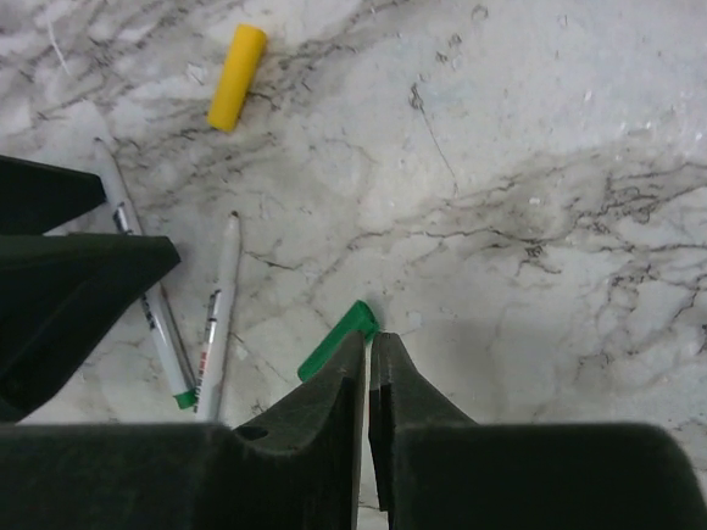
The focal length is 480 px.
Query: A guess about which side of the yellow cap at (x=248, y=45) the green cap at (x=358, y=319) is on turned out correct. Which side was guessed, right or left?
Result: Right
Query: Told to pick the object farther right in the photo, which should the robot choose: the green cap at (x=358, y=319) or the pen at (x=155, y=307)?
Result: The green cap
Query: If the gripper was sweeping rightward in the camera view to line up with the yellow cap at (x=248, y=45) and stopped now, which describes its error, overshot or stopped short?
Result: Overshot
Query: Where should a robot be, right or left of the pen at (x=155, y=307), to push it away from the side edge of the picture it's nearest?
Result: Left
